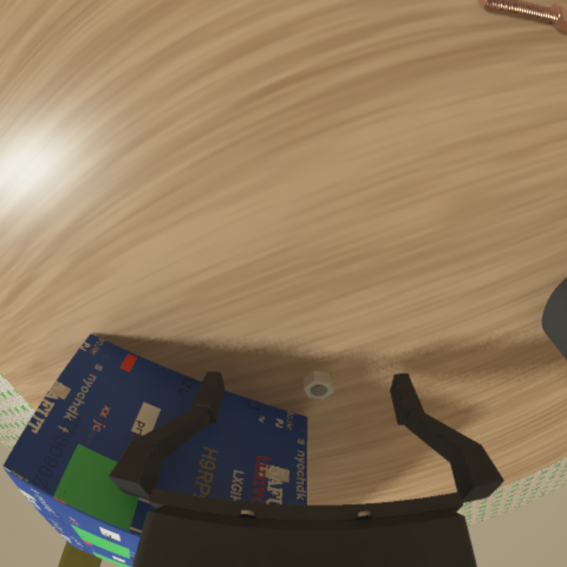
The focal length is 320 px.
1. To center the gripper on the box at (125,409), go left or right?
left
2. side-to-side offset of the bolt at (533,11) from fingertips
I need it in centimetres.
right by 7.9 centimetres
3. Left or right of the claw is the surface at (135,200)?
left
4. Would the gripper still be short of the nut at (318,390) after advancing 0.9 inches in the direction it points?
no
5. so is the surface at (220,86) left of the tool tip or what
yes
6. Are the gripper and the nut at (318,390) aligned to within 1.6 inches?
yes
